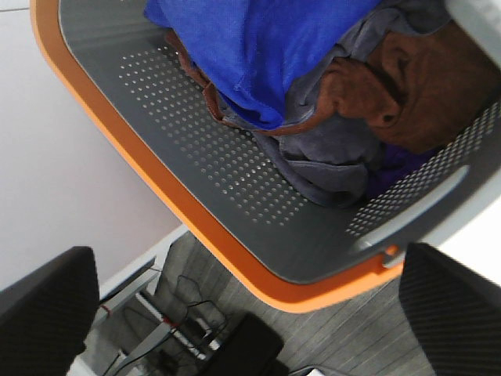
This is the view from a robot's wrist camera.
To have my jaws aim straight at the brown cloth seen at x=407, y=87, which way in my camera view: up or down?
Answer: Up.
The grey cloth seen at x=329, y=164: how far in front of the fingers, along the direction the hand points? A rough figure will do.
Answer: About 25 centimeters along the axis.
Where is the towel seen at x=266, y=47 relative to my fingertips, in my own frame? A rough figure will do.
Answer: Move 2 centimeters right, 5 centimeters up and 27 centimeters forward.
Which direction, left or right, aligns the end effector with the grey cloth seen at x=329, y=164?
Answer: Looks like right.
